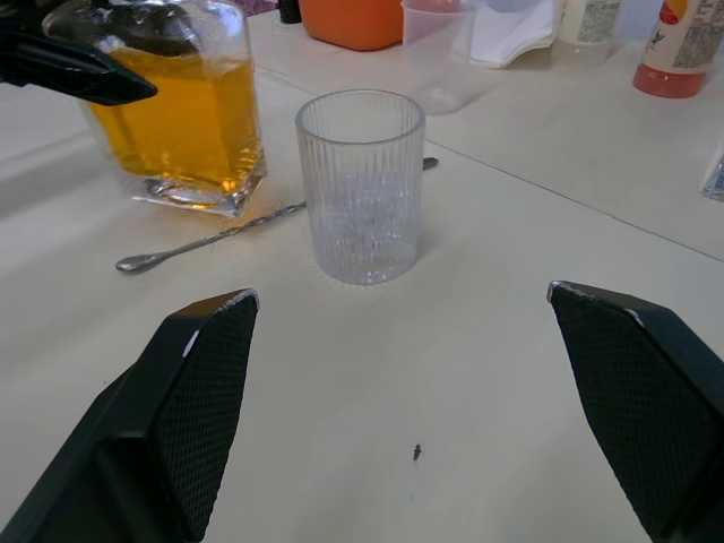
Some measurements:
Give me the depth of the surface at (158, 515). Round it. About 6 cm
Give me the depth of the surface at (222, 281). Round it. About 28 cm
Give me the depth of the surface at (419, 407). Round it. About 21 cm
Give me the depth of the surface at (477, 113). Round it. About 45 cm
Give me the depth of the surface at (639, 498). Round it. About 7 cm
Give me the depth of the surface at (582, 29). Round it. About 50 cm
